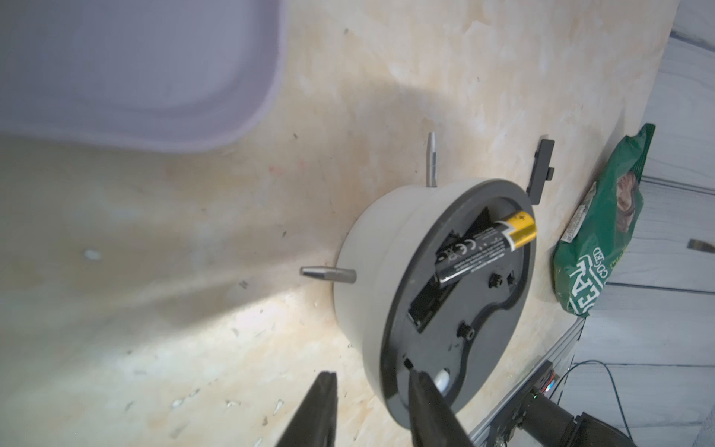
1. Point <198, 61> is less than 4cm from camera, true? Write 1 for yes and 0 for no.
0
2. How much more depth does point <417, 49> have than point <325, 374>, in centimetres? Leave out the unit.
3
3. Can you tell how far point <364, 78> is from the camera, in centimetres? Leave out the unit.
11
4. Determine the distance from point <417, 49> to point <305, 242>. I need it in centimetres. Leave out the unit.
10
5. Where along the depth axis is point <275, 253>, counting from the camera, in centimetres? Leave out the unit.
11
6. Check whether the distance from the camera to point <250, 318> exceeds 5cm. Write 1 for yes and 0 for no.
1
